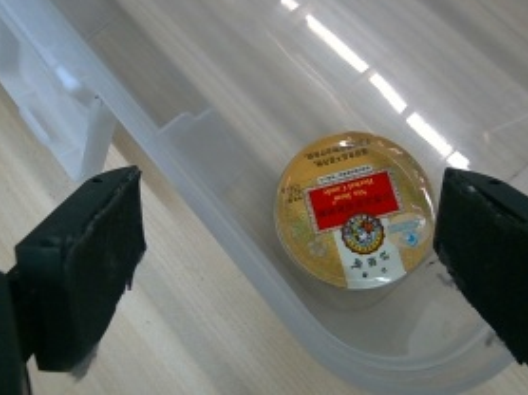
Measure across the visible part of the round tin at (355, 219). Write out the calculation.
Physical span ≈ 6.8 cm
Edges: (355, 131), (355, 287)
Span in pixels = 287 - 131 = 156 px
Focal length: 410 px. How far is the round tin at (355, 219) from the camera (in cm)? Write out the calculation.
Distance from the camera = focal length · physical span / span in pixels = 410 · 6.8 / 156 = 17.9 cm
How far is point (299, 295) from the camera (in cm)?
19.9
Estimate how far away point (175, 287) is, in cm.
20.4
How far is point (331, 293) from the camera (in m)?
0.20
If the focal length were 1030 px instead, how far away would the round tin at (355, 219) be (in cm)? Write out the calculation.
Distance from the camera = focal length · physical span / span in pixels = 1030 · 6.8 / 156 = 44.9 cm
